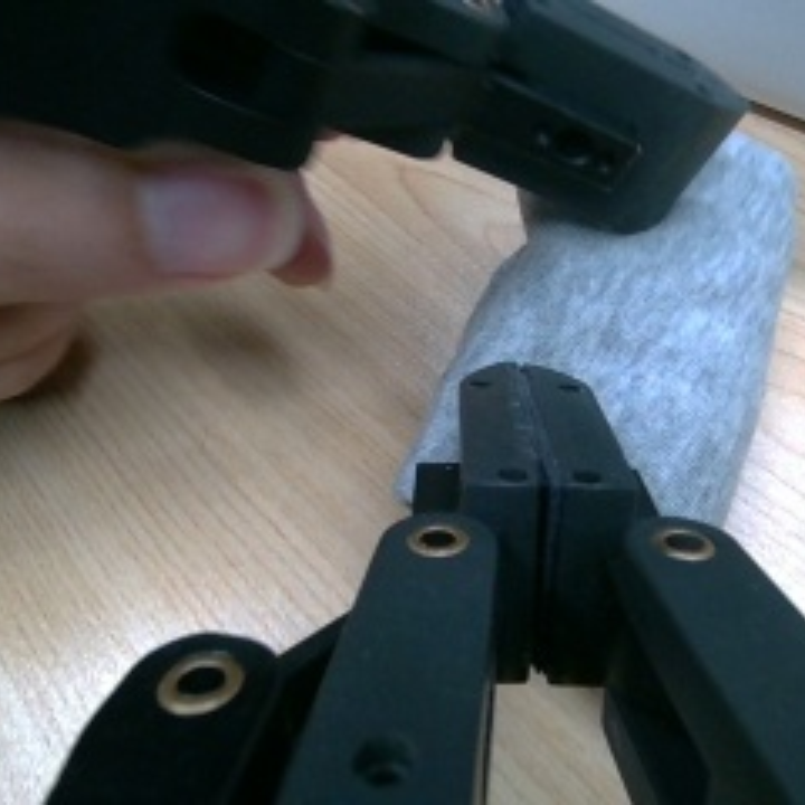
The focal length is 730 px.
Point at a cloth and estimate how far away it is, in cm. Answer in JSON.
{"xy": [655, 353], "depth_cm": 9.9}
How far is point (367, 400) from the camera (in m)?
0.142
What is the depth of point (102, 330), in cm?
16.1
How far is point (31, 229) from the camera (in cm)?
8.3
